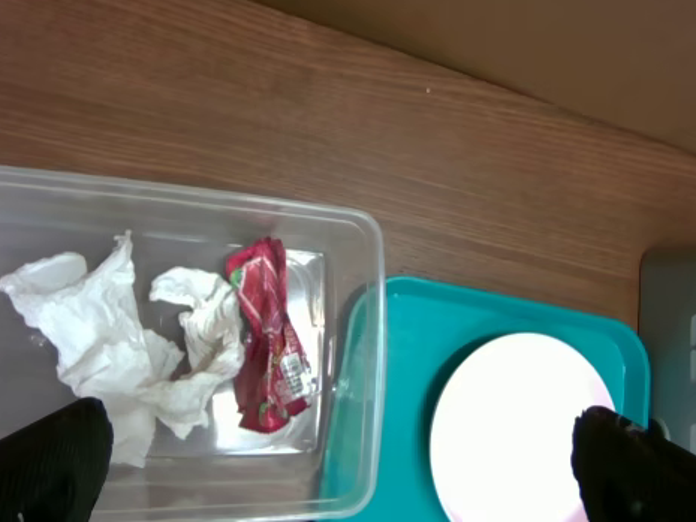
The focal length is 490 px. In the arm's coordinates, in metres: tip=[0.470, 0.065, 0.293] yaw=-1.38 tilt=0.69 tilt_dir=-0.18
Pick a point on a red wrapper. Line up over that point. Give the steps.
Red wrapper: pixel (271, 385)
Where the gripper would land: (239, 363)
Error right in the image ≈ 0.023 m
Error up in the image ≈ -0.016 m
Image right, in the arm's axes = (cos(yaw), sin(yaw)) = (cos(-1.38), sin(-1.38)) = (0.190, -0.982)
Image up, in the arm's axes = (-sin(yaw), cos(yaw)) = (0.982, 0.190)
Move = error right × image right + error up × image up = 0.023 × (0.190, -0.982) + (-0.016) × (0.982, 0.190) = (-0.011, -0.026) m
New position = tip + move = (0.470, 0.065) + (-0.011, -0.026) = (0.459, 0.039) m
Distance to move = √((-0.011)² + (-0.026)²) = 0.028 m
Lined up before moving (within 0.02 m)? 0.028 ≥ 0.02, so no
